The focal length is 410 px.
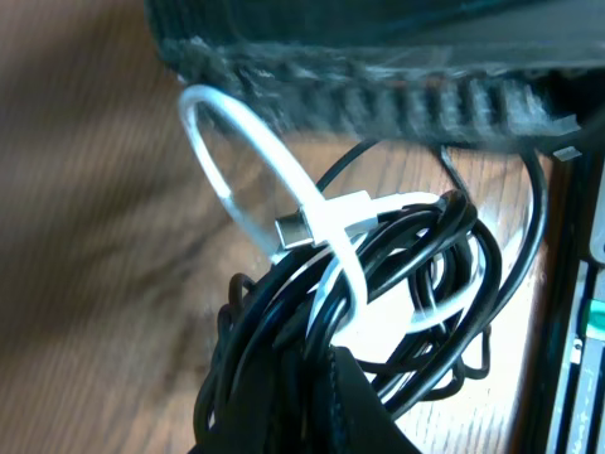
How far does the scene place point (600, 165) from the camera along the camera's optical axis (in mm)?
239

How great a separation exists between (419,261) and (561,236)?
0.202 m

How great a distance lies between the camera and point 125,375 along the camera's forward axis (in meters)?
0.215

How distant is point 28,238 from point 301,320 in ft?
0.598

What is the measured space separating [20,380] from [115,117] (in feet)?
0.472

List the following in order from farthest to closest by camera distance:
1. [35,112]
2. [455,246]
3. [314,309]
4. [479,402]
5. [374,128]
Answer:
[479,402], [35,112], [455,246], [314,309], [374,128]

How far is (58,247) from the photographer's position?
0.214 meters

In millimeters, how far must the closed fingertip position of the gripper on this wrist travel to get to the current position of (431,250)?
46

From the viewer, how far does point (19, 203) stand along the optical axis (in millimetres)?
213

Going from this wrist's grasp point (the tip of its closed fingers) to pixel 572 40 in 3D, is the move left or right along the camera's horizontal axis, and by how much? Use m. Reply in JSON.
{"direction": "right", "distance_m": 0.032}

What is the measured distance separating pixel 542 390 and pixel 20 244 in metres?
0.306

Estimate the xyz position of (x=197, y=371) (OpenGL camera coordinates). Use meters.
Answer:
(-0.057, -0.078, -0.221)

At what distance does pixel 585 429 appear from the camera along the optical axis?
0.775ft

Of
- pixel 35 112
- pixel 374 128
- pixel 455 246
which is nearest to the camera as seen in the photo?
pixel 374 128

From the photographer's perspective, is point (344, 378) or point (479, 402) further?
point (479, 402)

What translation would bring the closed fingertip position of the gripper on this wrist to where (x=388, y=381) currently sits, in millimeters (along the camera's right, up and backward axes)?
(24, -11, -22)

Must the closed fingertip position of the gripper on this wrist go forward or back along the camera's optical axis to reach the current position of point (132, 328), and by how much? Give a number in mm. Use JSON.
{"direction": "forward", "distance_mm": 122}

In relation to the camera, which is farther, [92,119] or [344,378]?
[92,119]

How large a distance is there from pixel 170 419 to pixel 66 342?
0.221ft

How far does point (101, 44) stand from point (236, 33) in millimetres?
207

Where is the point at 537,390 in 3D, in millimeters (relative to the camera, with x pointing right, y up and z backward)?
(144, -100, -246)

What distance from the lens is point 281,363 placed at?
0.088 metres

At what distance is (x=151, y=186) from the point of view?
0.224 metres

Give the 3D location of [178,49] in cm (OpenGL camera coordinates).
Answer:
(-1.9, 2.8, -6.4)

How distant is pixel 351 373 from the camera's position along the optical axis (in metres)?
0.079

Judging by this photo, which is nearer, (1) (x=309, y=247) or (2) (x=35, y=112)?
(1) (x=309, y=247)

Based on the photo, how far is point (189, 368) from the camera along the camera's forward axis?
0.723 feet
